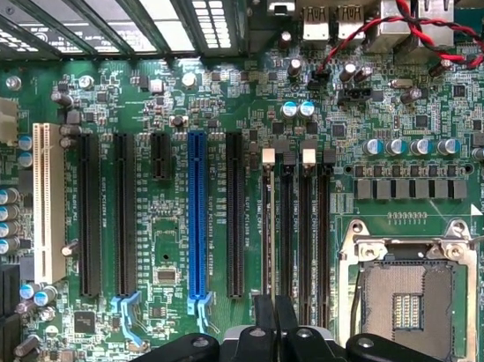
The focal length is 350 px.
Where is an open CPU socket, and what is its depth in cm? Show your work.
Pixel: (410, 299)
Edge pixels: (340, 292), (476, 294)
Apparent size = √((476 - 340)² + (294 - 292)²) = 136 px
Physical size ≈ 7.6 cm
Distance = focal length × physical size / apparent size = 350 × 7.6 / 136 = 19.6 cm
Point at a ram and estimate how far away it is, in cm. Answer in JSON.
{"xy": [269, 226], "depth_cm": 19.3}
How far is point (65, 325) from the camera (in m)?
0.198
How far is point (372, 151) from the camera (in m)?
0.186
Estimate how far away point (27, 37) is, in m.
0.166
